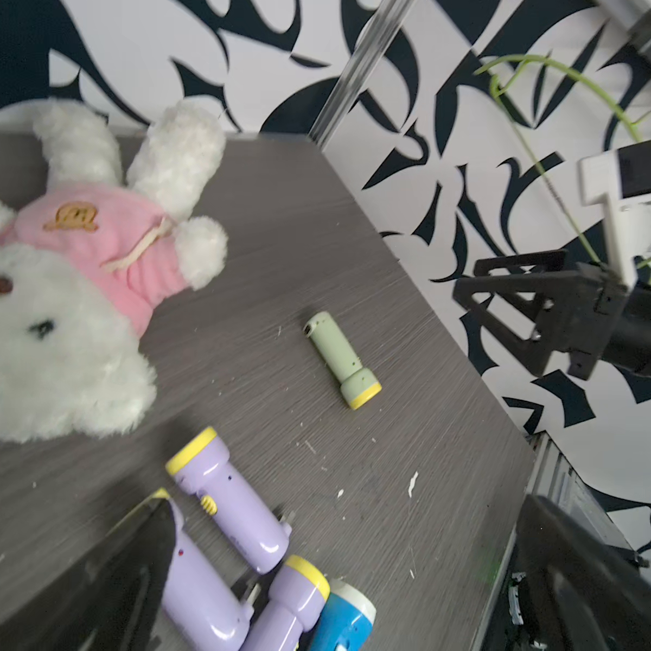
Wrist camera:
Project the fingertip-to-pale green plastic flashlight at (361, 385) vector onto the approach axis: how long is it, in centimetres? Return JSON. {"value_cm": 30.0}
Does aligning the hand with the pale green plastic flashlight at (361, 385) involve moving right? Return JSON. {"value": true}
